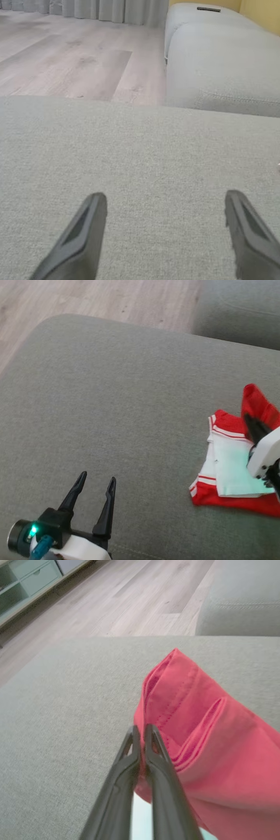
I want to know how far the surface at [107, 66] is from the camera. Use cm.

207.5 cm.

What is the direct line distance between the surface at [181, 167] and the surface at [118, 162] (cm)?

6.8 cm.

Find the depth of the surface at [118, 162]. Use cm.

32.7 cm.

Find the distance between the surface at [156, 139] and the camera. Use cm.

37.8 cm.

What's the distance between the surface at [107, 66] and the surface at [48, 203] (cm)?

188.7 cm.

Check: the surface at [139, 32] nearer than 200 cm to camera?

Nope.

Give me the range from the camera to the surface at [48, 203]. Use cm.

26.9 cm.

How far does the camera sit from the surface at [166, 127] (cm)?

41.3 cm.

